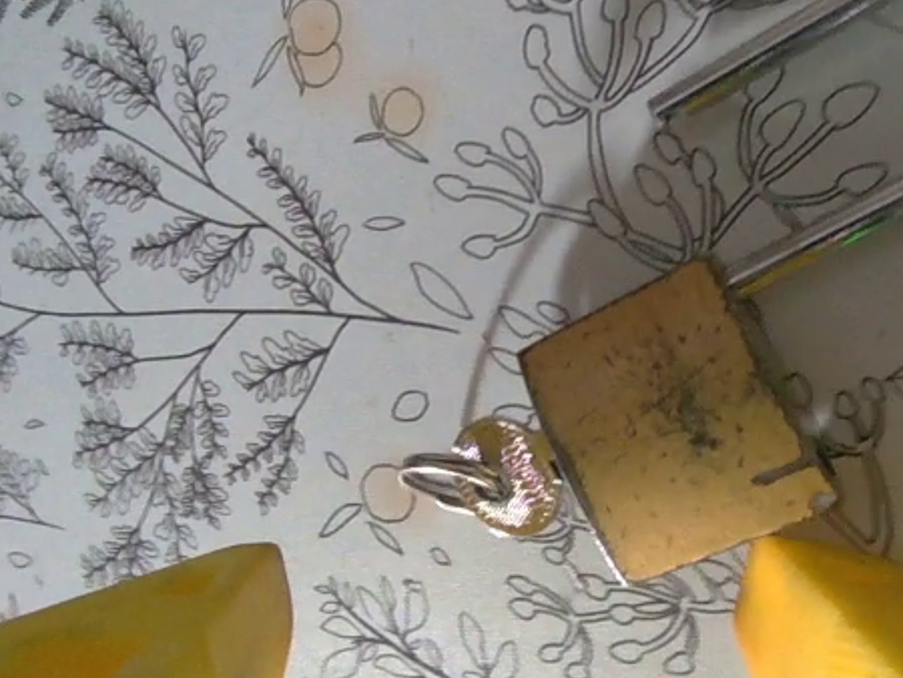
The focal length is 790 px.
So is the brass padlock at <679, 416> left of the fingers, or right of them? Right.
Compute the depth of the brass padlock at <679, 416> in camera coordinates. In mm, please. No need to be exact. 84 mm.
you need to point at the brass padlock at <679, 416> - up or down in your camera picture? Up.
